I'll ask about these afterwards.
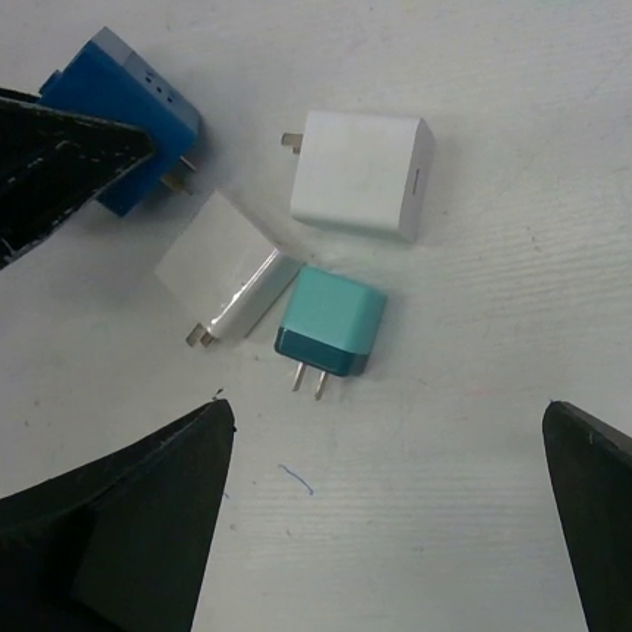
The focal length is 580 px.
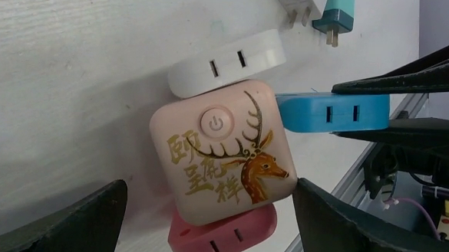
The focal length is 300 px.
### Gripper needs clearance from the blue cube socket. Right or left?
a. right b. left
b. left

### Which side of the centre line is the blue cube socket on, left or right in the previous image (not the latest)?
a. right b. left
b. left

